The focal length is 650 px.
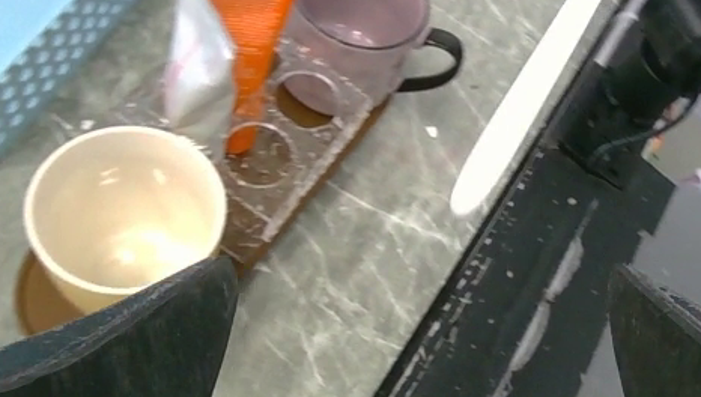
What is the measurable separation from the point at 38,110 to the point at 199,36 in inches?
7.58

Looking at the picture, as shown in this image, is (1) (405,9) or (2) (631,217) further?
(2) (631,217)

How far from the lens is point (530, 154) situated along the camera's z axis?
532mm

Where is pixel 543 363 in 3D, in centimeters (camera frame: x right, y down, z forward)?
(13.9, 11.8, 45.1)

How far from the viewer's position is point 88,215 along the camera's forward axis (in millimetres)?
345

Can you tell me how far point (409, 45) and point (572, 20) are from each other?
207 millimetres

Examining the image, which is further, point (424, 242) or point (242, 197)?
point (424, 242)

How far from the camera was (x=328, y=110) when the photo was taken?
1.233 feet

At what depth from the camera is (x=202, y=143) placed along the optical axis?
350 millimetres

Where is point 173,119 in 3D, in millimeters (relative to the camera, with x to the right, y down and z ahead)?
(-87, -39, 341)

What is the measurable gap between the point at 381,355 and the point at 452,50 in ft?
0.68

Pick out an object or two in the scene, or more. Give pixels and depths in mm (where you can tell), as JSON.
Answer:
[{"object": "orange tube", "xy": [247, 32]}, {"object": "flat dark-brown wood-look tray", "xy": [268, 226], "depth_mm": 347}, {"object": "small clear square holder", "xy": [300, 121]}]

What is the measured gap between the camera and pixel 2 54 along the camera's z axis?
457mm

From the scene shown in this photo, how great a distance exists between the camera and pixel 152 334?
11.4 centimetres

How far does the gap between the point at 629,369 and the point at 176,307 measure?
8.9cm

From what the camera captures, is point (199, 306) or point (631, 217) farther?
point (631, 217)

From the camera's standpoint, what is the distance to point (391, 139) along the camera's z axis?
504 millimetres

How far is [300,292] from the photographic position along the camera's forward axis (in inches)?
17.23
